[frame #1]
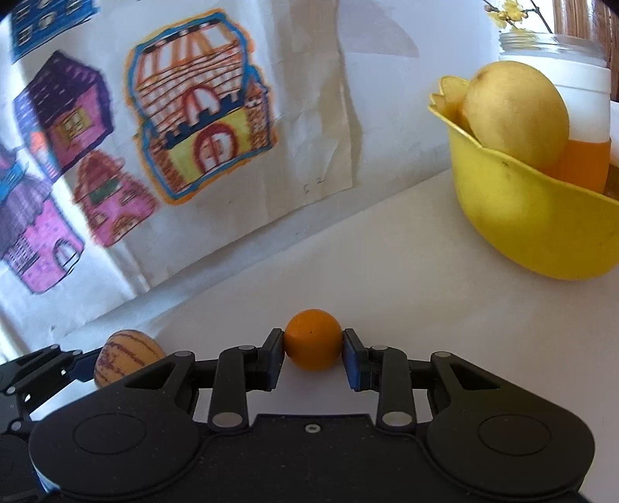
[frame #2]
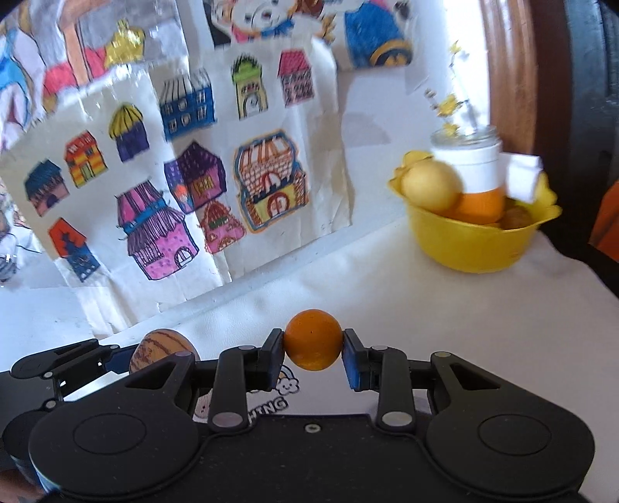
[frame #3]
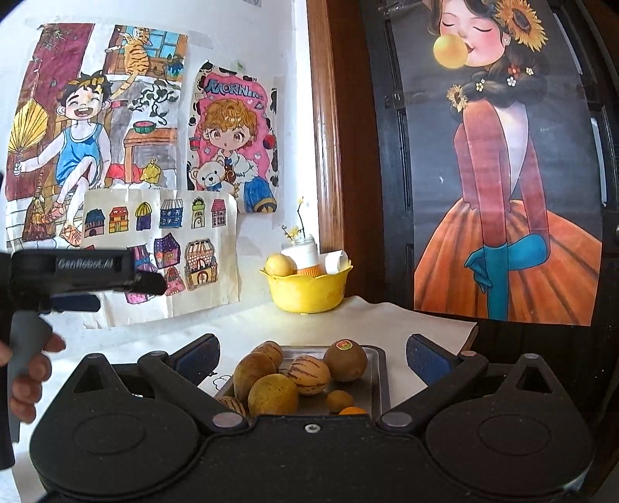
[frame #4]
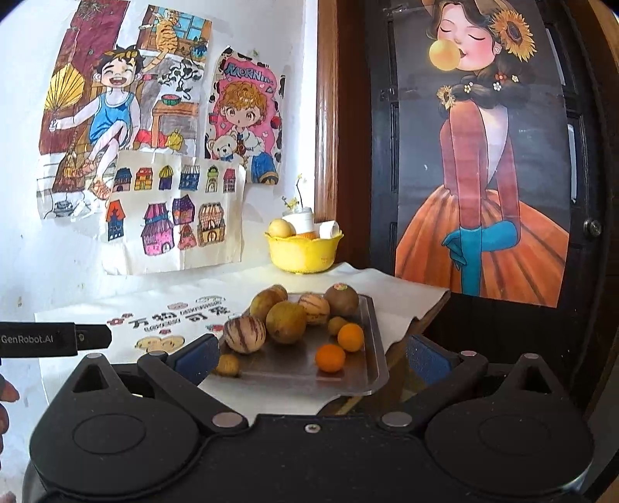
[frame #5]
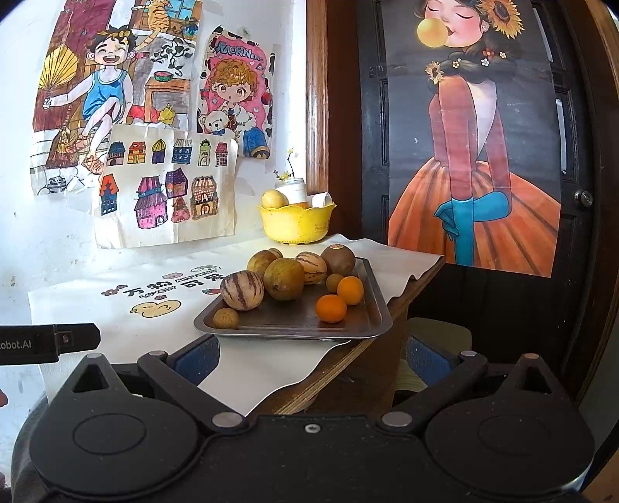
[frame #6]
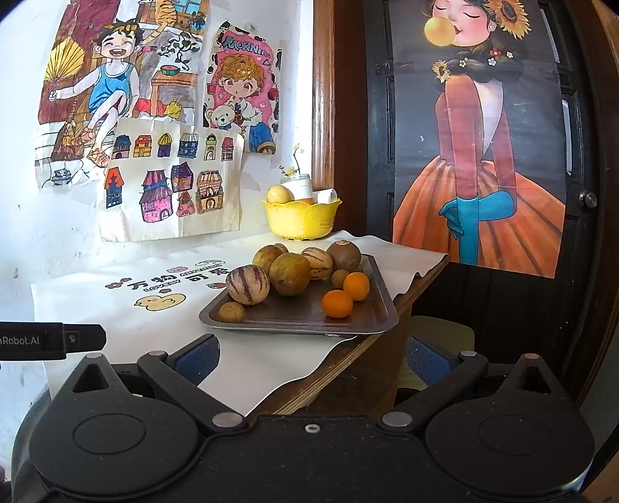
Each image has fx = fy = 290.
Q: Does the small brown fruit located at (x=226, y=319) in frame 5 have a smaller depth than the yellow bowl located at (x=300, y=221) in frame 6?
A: yes
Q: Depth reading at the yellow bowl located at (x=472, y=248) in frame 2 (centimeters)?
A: 27.1 cm
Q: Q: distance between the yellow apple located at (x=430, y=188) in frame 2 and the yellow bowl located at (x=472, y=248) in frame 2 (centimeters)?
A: 8.0 cm
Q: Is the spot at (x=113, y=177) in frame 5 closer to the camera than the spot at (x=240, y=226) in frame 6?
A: yes
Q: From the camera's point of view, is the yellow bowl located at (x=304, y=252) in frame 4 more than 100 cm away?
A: no
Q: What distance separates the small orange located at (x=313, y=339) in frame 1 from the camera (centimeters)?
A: 12.8 cm
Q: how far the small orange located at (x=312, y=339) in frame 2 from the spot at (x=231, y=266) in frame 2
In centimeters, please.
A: 23.0 cm
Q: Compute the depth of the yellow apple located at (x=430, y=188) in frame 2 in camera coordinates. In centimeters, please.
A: 25.6 cm
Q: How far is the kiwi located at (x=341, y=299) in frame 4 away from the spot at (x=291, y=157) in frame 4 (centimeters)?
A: 56.8 cm
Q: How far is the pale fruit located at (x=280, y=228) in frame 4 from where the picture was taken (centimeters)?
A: 68.6 cm
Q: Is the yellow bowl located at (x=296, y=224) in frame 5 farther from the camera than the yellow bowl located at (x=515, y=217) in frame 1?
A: yes
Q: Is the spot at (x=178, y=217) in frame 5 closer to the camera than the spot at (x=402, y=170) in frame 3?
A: yes
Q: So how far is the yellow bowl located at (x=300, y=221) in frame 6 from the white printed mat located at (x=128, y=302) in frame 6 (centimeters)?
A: 45.2 cm
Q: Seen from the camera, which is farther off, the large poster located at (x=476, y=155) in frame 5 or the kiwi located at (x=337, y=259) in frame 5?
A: the large poster
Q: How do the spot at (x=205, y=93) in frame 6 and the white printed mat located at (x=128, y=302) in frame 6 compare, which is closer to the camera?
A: the white printed mat located at (x=128, y=302) in frame 6
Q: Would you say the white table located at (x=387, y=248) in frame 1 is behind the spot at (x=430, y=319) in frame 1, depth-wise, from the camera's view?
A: yes
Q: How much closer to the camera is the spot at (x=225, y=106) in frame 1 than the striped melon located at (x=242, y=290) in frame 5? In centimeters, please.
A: 18.4 cm
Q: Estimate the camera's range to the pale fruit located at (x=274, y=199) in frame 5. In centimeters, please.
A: 67.6 cm
